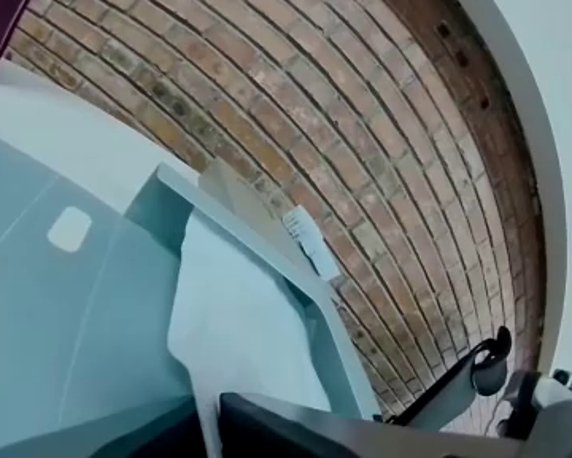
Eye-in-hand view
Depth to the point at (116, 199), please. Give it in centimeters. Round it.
16

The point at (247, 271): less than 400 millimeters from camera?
Yes.

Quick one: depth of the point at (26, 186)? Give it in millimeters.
92

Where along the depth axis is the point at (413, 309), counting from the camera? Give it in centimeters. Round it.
73

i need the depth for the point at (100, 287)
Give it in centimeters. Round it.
10

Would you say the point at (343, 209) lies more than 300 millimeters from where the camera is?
Yes.

